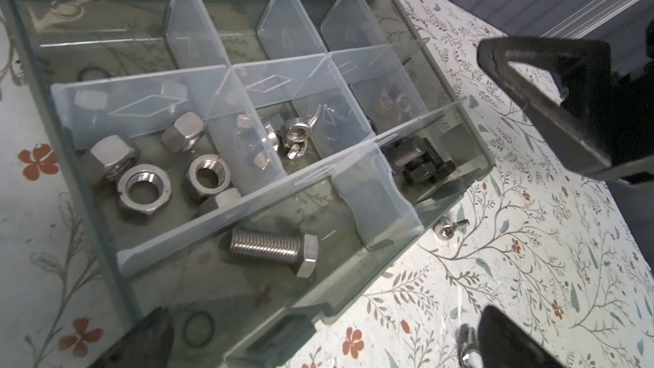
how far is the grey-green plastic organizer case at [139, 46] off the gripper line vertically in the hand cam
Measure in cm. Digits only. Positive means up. 5
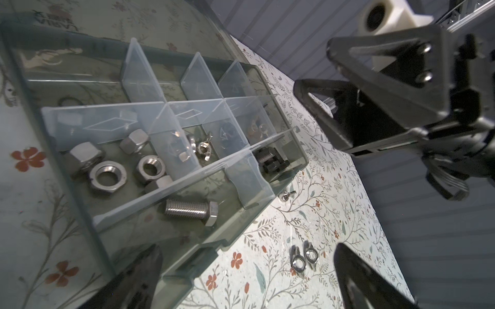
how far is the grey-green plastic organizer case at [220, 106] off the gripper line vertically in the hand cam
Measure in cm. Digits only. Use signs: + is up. 4
